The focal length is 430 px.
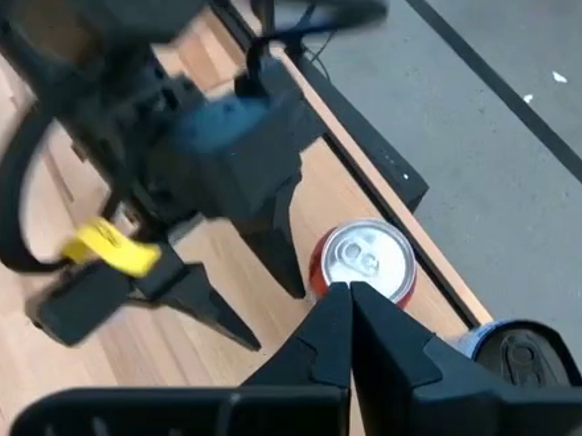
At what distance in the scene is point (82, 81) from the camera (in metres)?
0.18

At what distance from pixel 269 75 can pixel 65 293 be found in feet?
0.41

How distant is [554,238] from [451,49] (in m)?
0.79

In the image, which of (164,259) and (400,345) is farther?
(164,259)

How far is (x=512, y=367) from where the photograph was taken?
193mm

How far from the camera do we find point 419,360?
0.07 m

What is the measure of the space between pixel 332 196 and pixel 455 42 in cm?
150.9

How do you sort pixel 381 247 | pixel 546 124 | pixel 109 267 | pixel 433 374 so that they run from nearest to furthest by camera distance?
pixel 433 374, pixel 109 267, pixel 381 247, pixel 546 124

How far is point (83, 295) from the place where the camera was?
0.17 m

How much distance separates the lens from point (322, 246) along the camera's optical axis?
9.99 inches

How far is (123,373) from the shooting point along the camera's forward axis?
1.246ft

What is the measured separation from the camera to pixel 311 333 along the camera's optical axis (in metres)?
0.07

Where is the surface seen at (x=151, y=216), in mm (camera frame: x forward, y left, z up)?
(209, 66, 1)

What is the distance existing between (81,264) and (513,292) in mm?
1344

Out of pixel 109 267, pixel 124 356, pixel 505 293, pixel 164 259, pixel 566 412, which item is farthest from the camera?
pixel 505 293

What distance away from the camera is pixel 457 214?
4.434 feet

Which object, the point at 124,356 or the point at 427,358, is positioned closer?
the point at 427,358

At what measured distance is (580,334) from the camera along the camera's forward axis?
1.22 metres

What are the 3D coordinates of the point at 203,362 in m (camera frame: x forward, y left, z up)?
(0.382, 0.077, -0.128)

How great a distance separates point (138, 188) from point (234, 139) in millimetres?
59

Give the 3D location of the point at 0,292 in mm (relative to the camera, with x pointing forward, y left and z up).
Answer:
(408, 268, -69)

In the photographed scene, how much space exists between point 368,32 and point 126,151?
5.319 ft

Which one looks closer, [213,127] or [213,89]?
[213,127]
